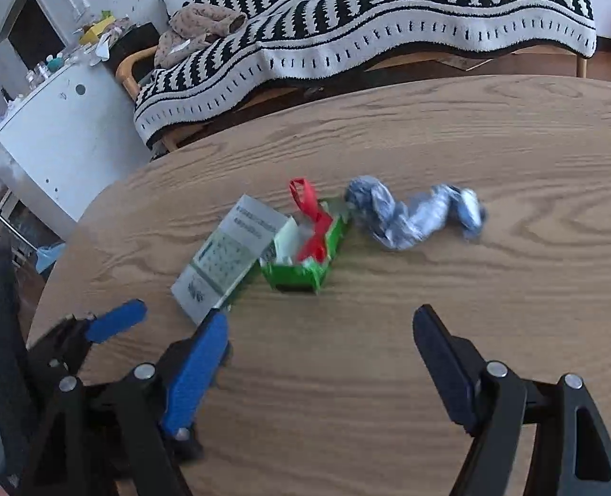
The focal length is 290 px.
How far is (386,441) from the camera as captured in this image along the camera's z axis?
4.62 inches

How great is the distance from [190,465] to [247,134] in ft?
1.126

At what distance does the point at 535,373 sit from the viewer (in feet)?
0.333

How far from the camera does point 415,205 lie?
0.494 feet

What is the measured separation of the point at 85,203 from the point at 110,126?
0.461 metres

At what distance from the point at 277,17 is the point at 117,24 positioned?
1.087m

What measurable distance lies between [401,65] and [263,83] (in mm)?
410

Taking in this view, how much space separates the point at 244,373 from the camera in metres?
0.169

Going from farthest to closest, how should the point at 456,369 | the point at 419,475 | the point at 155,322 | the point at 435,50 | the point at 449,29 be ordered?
the point at 435,50 > the point at 449,29 > the point at 155,322 > the point at 419,475 > the point at 456,369

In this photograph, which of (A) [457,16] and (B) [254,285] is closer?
(B) [254,285]

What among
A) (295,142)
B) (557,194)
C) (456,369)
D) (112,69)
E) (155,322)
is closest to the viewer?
(456,369)

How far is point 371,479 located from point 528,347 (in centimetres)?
10.3

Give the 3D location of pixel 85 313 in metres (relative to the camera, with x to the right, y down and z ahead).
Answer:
(-0.283, 0.086, 0.289)

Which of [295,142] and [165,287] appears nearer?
[165,287]

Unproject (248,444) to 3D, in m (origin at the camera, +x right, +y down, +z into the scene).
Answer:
(-0.035, 0.116, 0.141)

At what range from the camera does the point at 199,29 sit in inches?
36.68

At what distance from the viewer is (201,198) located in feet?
0.979

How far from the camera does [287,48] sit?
660 millimetres

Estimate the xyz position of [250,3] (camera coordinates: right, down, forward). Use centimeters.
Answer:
(-25.4, -104.8, 91.4)

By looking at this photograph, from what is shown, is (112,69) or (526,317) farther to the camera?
(112,69)

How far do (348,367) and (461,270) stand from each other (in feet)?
0.274

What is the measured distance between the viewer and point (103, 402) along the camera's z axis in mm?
62

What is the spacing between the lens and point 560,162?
15.0cm
